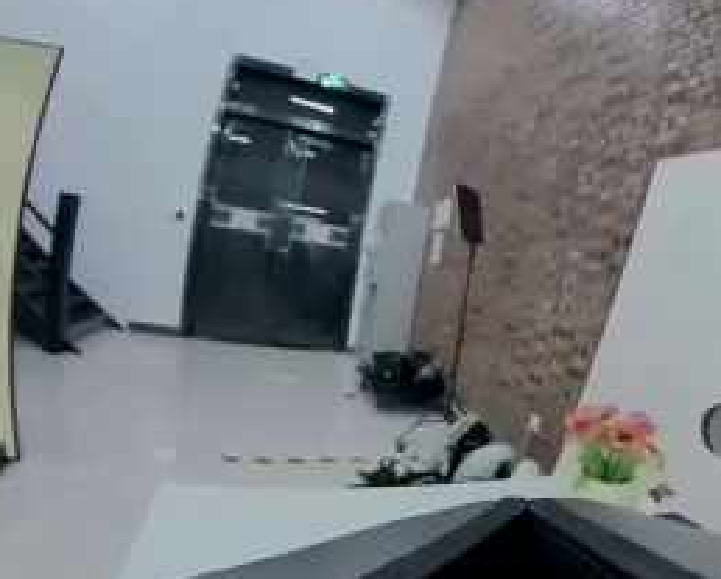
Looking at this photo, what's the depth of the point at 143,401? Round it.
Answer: ~303cm
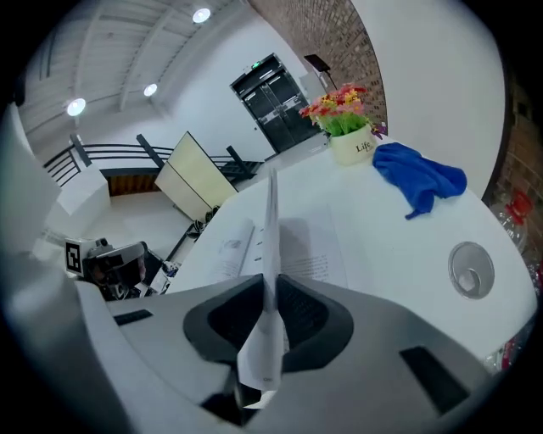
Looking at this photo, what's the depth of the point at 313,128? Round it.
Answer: ~409cm
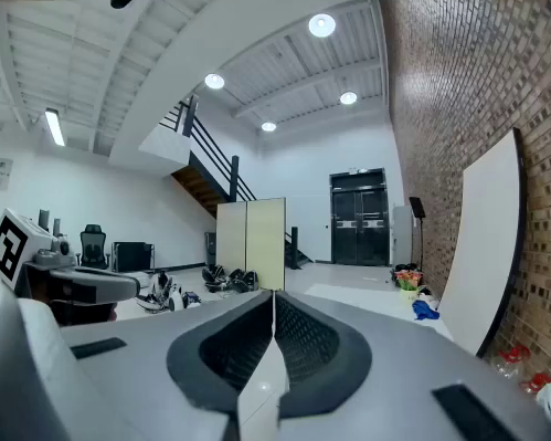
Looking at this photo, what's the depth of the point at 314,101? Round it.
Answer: ~545cm
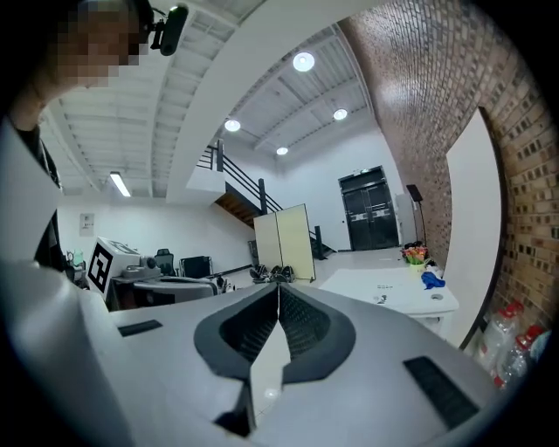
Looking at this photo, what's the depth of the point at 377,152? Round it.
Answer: ~440cm
